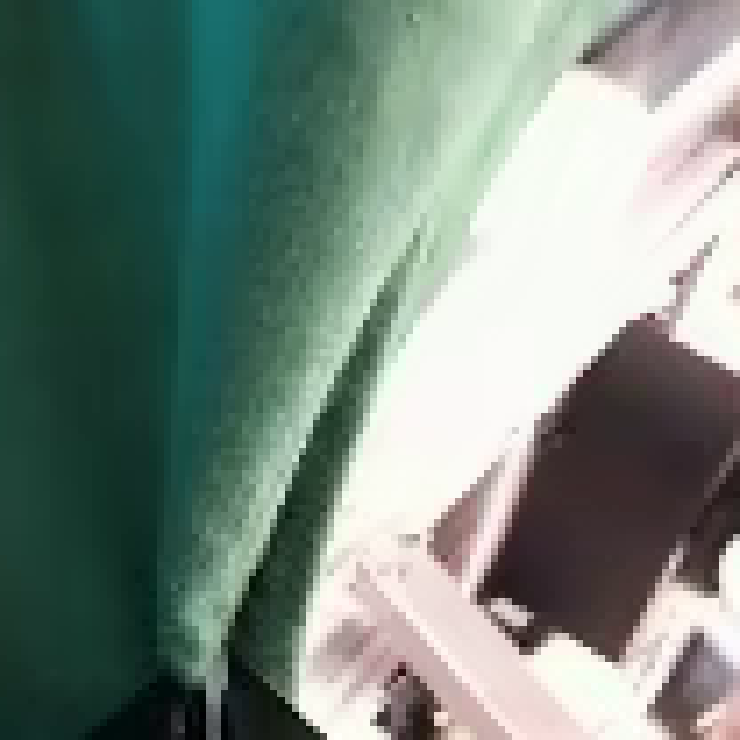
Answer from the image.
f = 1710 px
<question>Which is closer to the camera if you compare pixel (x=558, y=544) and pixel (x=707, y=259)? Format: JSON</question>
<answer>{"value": "pixel (x=558, y=544)"}</answer>
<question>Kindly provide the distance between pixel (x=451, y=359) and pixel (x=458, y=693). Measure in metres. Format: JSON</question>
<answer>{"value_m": 0.123}</answer>
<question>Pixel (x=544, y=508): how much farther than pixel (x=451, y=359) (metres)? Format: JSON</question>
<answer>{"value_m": 0.114}</answer>
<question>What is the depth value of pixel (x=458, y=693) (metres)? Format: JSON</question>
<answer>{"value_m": 0.569}</answer>
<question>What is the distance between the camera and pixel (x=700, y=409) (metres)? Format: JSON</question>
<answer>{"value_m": 0.711}</answer>
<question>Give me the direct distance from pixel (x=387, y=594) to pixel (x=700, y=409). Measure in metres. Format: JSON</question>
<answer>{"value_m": 0.188}</answer>
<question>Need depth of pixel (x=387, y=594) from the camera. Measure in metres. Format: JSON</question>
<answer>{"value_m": 0.587}</answer>
